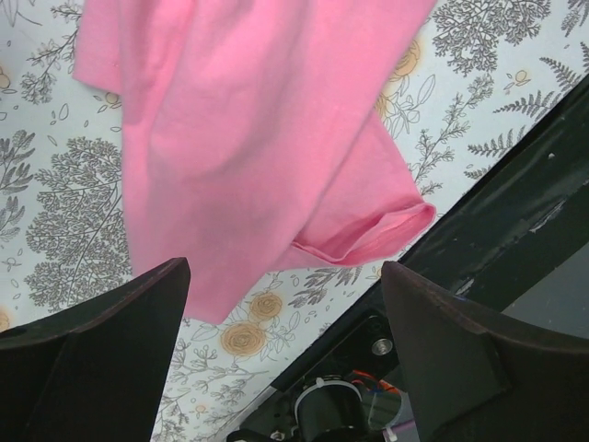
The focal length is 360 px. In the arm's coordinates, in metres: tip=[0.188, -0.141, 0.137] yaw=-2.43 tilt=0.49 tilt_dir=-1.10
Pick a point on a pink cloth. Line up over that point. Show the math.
Pink cloth: pixel (262, 163)
Where the gripper would land: (268, 197)
Offset right in the picture ≈ -0.004 m
Offset up in the picture ≈ 0.022 m
Picture right, in the arm's axes = (cos(yaw), sin(yaw)) = (cos(-2.43), sin(-2.43)) = (-0.757, -0.653)
Picture up, in the arm's axes = (-sin(yaw), cos(yaw)) = (0.653, -0.757)
Move = offset right × picture right + offset up × picture up = -0.004 × (-0.757, -0.653) + 0.022 × (0.653, -0.757) = (0.017, -0.014) m
Goal = tip + move = (0.188, -0.141) + (0.017, -0.014) = (0.205, -0.155) m
Length of the move = √(0.017² + (-0.014)²) = 0.022 m
Lined up before moving (within 0.02 m)? 0.022 ≥ 0.02, so no
